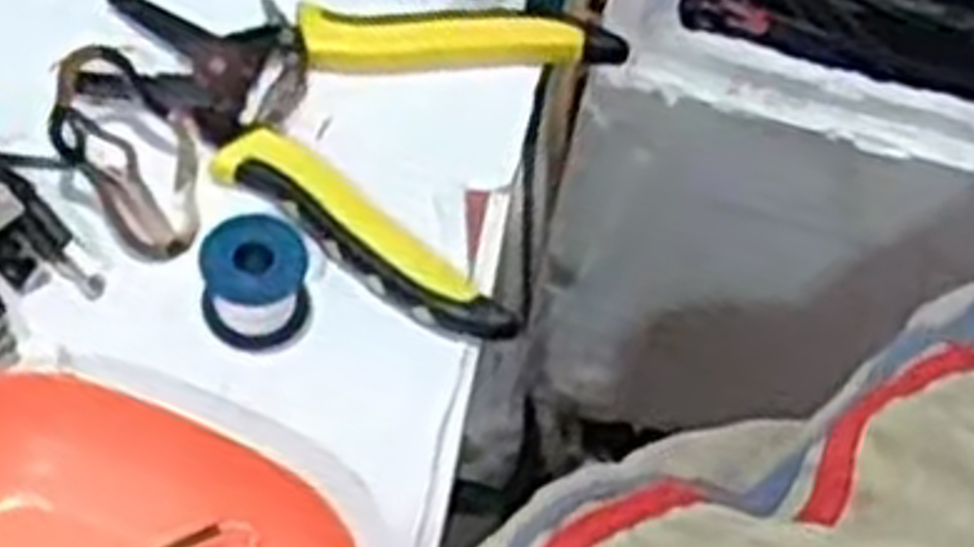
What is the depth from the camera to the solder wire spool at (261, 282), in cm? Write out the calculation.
Edge pixels: (254, 212), (254, 353)
Actual size across the line of sight ≈ 4.0 cm
Size in the image = 353 - 212 = 141 px
Focal length ≈ 1880 px
Depth = focal length * actual size / size in the image = 1880 * 4.0 / 141 = 53.3 cm
